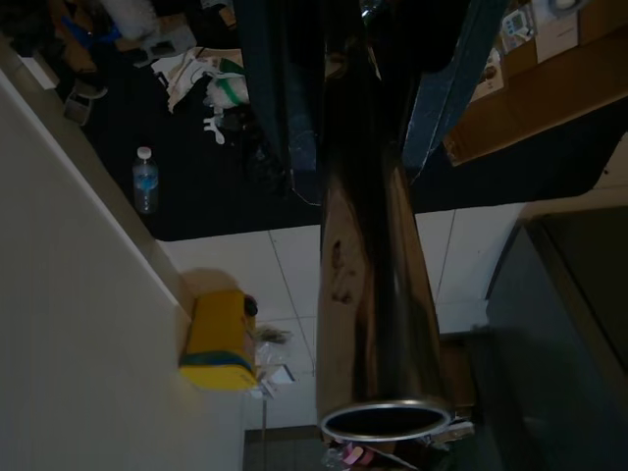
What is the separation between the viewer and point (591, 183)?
89.5 cm

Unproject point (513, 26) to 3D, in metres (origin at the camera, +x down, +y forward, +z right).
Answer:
(-0.335, 0.596, 0.310)

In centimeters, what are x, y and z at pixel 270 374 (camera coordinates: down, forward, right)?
(52.7, 156.8, -17.1)

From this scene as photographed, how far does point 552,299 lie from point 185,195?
857mm

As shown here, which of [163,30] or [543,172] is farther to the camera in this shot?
[543,172]

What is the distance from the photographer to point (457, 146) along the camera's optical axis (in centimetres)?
66.5

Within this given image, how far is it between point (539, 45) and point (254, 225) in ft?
2.21

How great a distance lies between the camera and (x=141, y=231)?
37.21 inches

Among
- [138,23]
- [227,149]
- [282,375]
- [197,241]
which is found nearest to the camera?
[138,23]

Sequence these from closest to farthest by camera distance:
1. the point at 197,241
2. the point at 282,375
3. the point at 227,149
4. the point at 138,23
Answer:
the point at 138,23, the point at 227,149, the point at 197,241, the point at 282,375

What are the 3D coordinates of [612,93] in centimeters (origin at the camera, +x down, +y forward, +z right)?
(-22.2, 57.5, 44.6)

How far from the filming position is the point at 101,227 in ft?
2.69

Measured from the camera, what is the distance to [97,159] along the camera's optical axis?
810 millimetres

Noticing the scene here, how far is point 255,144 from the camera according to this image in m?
0.70

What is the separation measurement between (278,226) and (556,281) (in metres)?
0.65

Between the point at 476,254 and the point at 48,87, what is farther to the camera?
the point at 476,254

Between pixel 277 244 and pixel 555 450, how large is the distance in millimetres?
832

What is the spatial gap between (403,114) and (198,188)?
0.85 metres

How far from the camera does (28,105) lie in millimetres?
654

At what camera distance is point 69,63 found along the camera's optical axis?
0.66 metres

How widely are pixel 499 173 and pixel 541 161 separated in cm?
8.6

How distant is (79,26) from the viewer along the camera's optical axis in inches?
22.88

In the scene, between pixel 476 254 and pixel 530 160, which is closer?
pixel 530 160
